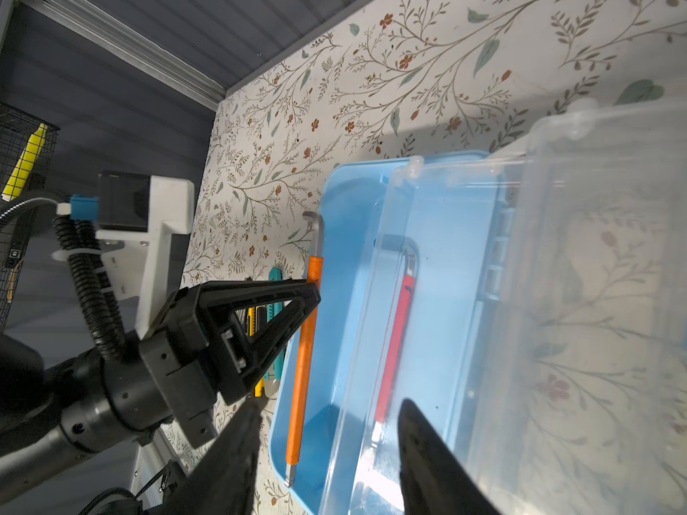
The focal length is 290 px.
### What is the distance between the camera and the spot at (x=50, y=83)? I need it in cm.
50.5 cm.

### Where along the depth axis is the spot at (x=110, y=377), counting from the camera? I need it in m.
0.160 m.

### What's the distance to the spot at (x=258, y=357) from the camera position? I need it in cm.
19.2 cm.

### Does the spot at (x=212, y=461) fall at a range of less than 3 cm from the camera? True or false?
False.

